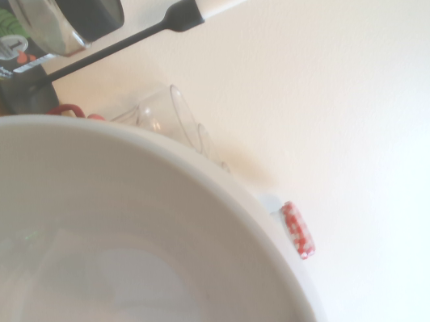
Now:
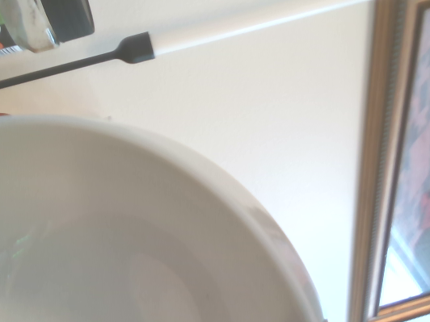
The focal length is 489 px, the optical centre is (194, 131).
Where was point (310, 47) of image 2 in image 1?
out of view
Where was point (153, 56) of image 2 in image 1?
[202, 21]
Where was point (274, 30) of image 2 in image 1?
out of view
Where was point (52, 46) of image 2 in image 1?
[83, 48]
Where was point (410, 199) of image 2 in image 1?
out of view
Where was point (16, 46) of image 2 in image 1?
[48, 54]
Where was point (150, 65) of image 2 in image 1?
[204, 27]
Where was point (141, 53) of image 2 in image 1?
[189, 19]
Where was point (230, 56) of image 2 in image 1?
out of view
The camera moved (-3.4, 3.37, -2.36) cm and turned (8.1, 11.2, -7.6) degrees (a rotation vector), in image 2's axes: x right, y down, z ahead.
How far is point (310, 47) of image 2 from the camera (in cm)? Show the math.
Match in image 1: out of view, so can't triangulate
Estimated depth ~ 63.1 cm
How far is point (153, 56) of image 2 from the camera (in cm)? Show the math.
Match in image 1: (202, 21)
Lens distortion: small
With the camera's turn undone = (202, 21) rotated by (-8.1, -11.2, 7.6) degrees = (116, 87)
Parallax in x = 116 - 153 = -37 px
Pixels from centre = 116 - 194 = -78 px
Depth = (focal length * move right - pixels from centre * move ahead) / parallax = (489 * (-3.4) - (-78) * (-2.36)) / (-37) = (-1662.6 - 184.08) / (-37) = -1846.68 / (-37) = 49.9 cm
